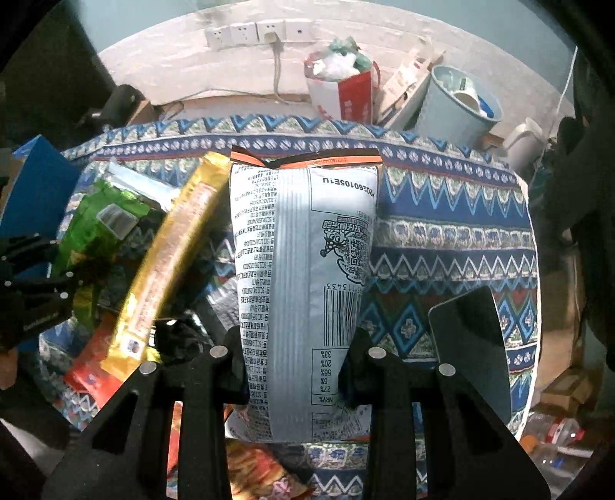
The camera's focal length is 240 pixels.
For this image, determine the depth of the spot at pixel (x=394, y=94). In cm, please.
51.8cm from the camera.

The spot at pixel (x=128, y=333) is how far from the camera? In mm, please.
Approximately 128mm.

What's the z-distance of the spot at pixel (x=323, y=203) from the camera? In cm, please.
I'd say 9.0cm.

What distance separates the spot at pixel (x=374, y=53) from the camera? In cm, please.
It's 47.8cm away.

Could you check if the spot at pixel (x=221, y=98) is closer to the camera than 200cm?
yes

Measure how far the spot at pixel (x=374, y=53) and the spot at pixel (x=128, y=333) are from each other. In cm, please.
Around 78.6cm, point to point.

